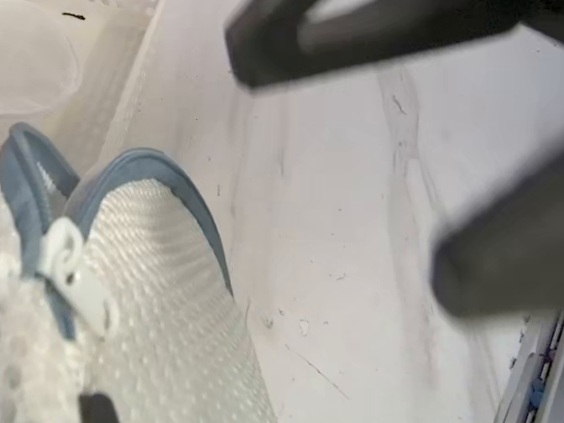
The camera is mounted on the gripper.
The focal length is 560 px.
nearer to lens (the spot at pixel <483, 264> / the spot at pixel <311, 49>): spot at pixel <483, 264>
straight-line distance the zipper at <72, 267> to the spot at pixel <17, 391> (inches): 0.9
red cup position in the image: no red cup visible
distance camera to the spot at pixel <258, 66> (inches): 4.8
